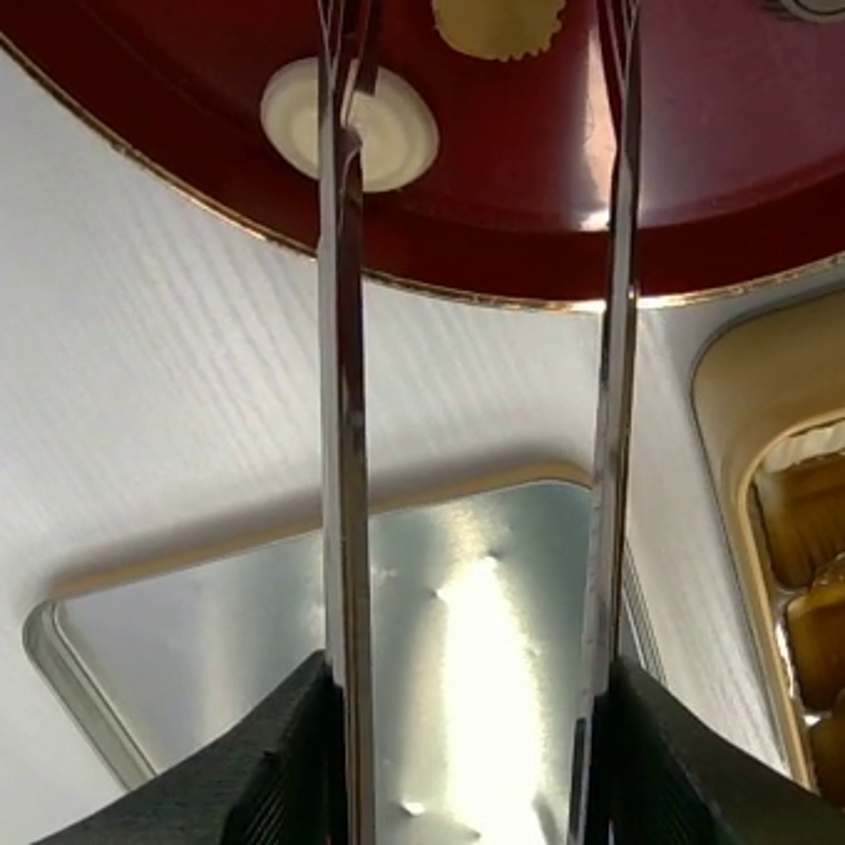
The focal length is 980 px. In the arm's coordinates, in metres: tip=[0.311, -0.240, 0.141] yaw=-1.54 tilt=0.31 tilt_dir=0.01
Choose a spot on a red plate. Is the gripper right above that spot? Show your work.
Red plate: at (801, 142)
Spot straight below the gripper: (471, 360)
Error right in the picture ≈ 0.076 m
Error up in the picture ≈ 0.055 m
Picture right, in the arm's axes = (cos(yaw), sin(yaw)) = (cos(-1.54), sin(-1.54)) = (0.031, -1.000)
Picture up, in the arm's axes = (-sin(yaw), cos(yaw)) = (1.000, 0.031)
Move = error right · picture right + error up · picture up = 0.076 · (0.031, -1.000) + 0.055 · (1.000, 0.031) = (0.057, -0.074) m
Goal = tip + move = (0.311, -0.240) + (0.057, -0.074) = (0.368, -0.314) m
Length of the move = √(0.057² + (-0.074)²) = 0.093 m
Lined up (within 0.02 m)? 0.093 ≥ 0.02, so no
